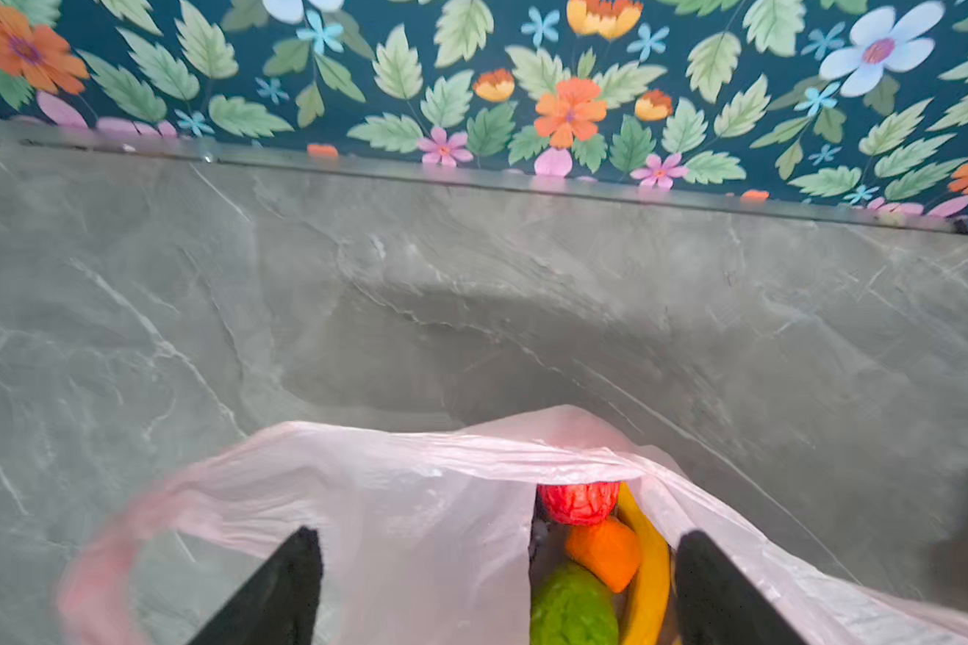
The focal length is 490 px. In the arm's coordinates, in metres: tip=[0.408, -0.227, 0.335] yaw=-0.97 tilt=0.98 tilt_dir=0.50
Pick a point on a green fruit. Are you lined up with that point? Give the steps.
Green fruit: at (575, 615)
Where the gripper would land if it went straight down: (430, 571)
Gap right in the picture ≈ 0.093 m
Gap up in the picture ≈ -0.024 m
Picture right, in the arm's axes = (cos(yaw), sin(yaw)) = (cos(-0.97), sin(-0.97)) = (0.565, -0.825)
Picture up, in the arm's axes = (-sin(yaw), cos(yaw)) = (0.825, 0.565)
Move = gap right × picture right + gap up × picture up = 0.093 × (0.565, -0.825) + (-0.024) × (0.825, 0.565) = (0.033, -0.090) m
Goal = tip + move = (0.408, -0.227) + (0.033, -0.090) = (0.441, -0.317) m
Distance to move = √(0.033² + (-0.090)²) = 0.096 m
Lined up (within 0.02 m)? 0.096 ≥ 0.02, so no
